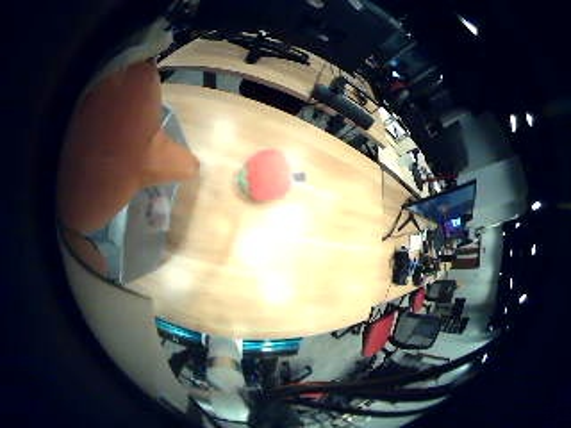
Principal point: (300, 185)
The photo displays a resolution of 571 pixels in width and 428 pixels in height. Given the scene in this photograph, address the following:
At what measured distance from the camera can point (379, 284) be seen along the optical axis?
1.743 ft

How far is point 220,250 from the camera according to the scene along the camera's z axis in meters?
0.285

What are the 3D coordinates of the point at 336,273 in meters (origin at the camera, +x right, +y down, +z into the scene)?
(0.127, 0.256, 0.396)

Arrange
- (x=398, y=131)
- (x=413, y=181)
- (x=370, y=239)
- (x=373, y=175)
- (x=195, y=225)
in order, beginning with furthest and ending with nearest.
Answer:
(x=398, y=131) > (x=413, y=181) > (x=373, y=175) > (x=370, y=239) > (x=195, y=225)

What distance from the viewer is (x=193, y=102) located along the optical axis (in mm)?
320

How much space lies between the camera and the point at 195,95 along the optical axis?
0.325 metres

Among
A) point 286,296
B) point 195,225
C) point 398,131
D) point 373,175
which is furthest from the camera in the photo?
point 398,131

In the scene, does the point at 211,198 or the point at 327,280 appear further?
the point at 327,280

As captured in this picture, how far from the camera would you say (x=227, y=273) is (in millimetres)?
278

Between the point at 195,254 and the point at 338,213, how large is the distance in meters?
0.440

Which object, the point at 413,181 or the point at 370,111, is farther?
the point at 413,181

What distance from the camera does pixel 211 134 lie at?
0.333 meters

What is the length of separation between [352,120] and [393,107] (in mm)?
2762

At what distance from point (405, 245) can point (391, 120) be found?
0.873 m

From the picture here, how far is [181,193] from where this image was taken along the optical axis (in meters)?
0.271

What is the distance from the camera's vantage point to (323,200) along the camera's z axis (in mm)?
438

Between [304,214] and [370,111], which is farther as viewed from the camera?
[370,111]

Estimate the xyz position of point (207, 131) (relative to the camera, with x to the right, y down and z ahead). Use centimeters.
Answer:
(-27.1, -19.6, 33.0)

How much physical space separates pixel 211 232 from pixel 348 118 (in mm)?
629

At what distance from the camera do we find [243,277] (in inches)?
11.46

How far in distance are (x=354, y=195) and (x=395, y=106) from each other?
115.94 inches

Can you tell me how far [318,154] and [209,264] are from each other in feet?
1.575

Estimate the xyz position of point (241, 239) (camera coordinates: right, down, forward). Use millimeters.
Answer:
(-141, 110, 313)
